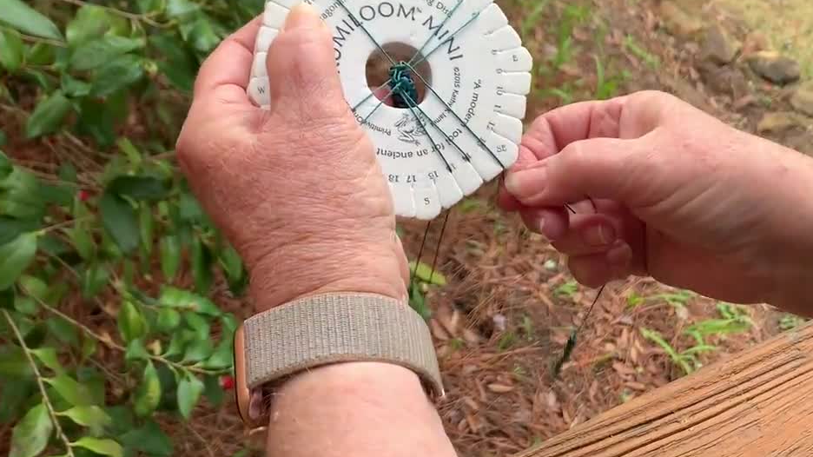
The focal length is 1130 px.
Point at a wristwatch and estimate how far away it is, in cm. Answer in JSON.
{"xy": [327, 345], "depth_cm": 34.3}
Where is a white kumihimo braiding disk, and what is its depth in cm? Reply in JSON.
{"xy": [444, 43], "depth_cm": 44.0}
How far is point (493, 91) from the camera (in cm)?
44.3
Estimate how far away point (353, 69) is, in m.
0.429
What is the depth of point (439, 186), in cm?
43.4
